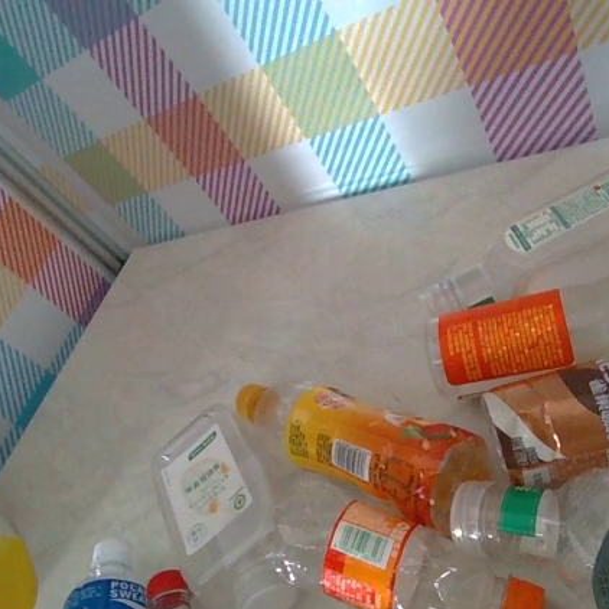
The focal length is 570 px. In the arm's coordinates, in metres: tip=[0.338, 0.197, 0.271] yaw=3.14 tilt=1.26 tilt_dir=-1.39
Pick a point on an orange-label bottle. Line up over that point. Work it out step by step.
Orange-label bottle: at (390, 453)
Where the gripper would land: below the image
Gap right in the image ~ -0.056 m
Gap up in the image ~ 0.145 m
Image right, in the arm's axes = (cos(yaw), sin(yaw)) = (cos(3.14), sin(3.14)) = (-1.000, 0.002)
Image up, in the arm's axes = (-sin(yaw), cos(yaw)) = (-0.002, -1.000)
Move = gap right * image right + gap up * image up = -0.056 * (-1.000, 0.002) + 0.145 * (-0.002, -1.000) = (0.056, -0.145) m
New position = tip + move = (0.338, 0.197) + (0.056, -0.145) = (0.394, 0.052) m
Length of the move = sqrt(0.056**2 + (-0.145)**2) = 0.155 m
Lined up before the move (within 0.02 m)? 0.155 >= 0.02, so no
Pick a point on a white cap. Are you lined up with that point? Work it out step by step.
White cap: at (111, 549)
Where the gripper would land: below the image
Gap right in the image ~ -0.303 m
Gap up in the image ~ 0.151 m
Image right, in the arm's axes = (cos(yaw), sin(yaw)) = (cos(3.14), sin(3.14)) = (-1.000, 0.002)
Image up, in the arm's axes = (-sin(yaw), cos(yaw)) = (-0.002, -1.000)
Move = gap right * image right + gap up * image up = -0.303 * (-1.000, 0.002) + 0.151 * (-0.002, -1.000) = (0.303, -0.152) m
New position = tip + move = (0.338, 0.197) + (0.303, -0.152) = (0.641, 0.045) m
Length of the move = sqrt(0.303**2 + (-0.152)**2) = 0.339 m
Lined up (within 0.02 m)? 0.339 >= 0.02, so no
